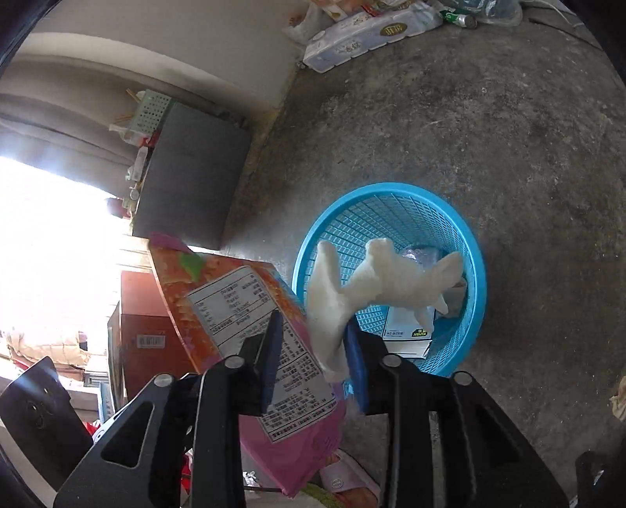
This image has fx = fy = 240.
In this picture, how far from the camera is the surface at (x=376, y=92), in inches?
21.0 inches.
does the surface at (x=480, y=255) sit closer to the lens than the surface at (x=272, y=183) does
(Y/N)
Y.
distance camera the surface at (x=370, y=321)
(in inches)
14.2 inches.
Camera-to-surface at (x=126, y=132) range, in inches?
26.9 inches.
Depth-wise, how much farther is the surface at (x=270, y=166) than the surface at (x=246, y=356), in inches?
28.7 inches.
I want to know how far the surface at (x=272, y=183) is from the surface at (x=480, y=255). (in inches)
28.3 inches.
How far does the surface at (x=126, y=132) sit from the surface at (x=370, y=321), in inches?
44.1 inches.
